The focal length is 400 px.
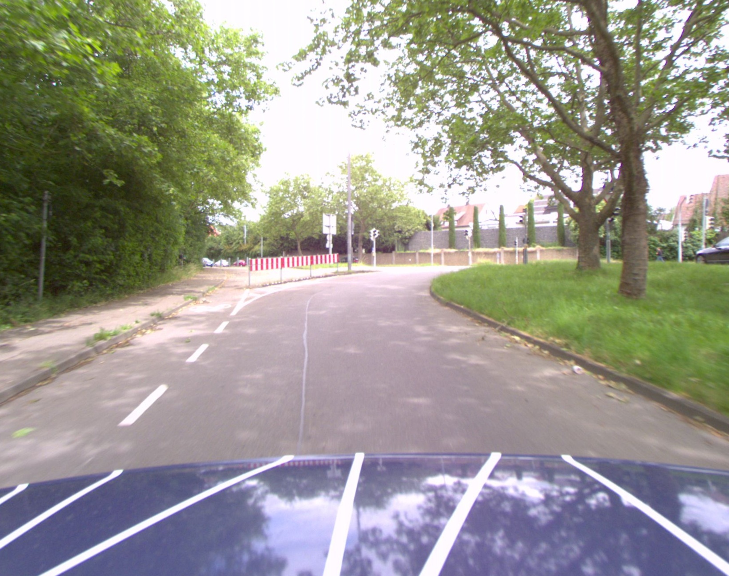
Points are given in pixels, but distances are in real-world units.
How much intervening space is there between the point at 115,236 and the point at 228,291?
5.53m

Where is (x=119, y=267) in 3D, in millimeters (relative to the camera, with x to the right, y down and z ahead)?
(-7484, -655, 12265)

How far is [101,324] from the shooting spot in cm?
844

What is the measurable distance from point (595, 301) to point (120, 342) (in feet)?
31.0

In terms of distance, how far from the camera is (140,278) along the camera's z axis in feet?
47.8

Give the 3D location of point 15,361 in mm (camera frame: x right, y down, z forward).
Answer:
(-4854, 1006, 5678)

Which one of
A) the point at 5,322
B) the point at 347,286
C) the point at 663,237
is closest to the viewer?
the point at 5,322

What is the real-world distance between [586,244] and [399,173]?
3458cm

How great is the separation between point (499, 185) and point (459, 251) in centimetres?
3133

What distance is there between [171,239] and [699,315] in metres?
19.1

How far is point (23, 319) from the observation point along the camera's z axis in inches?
317

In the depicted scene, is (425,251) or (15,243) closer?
(15,243)

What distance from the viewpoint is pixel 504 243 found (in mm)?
50634

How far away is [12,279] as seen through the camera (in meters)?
8.44

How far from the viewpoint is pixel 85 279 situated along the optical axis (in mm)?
10905

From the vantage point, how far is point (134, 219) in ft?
46.7

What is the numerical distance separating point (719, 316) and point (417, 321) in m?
5.45

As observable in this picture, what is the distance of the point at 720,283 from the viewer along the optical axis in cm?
1064

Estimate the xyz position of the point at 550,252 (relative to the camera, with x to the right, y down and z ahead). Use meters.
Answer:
(21.17, -4.17, 45.90)

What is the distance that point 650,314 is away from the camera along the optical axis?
294 inches

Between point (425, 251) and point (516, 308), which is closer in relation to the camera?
point (516, 308)

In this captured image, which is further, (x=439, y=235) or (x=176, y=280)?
(x=439, y=235)

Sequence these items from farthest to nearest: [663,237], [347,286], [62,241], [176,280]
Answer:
[663,237] > [176,280] > [347,286] > [62,241]
